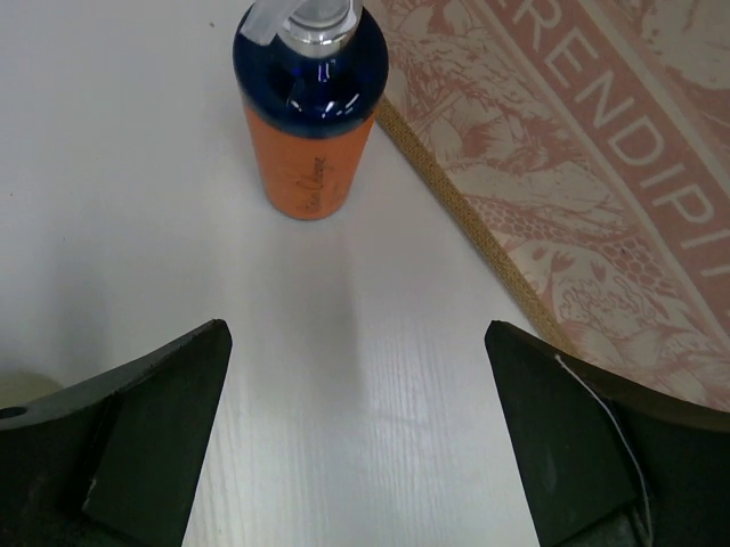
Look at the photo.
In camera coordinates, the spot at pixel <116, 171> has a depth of 0.270 meters.
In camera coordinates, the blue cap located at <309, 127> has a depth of 0.156 meters.
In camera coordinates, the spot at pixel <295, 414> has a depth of 0.267 meters.
